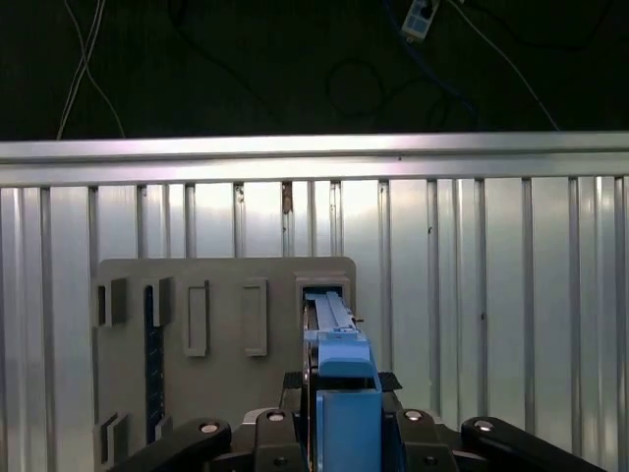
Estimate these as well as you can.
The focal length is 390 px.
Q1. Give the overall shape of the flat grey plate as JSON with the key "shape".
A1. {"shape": "rectangle with rounded corners"}

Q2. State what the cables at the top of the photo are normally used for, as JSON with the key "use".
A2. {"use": "carrying electrical power or signals"}

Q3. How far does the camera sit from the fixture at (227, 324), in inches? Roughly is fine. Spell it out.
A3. twelve inches

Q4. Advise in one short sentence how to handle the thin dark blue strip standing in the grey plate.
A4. Grip it gently by its sides and pull it straight out without bending it.

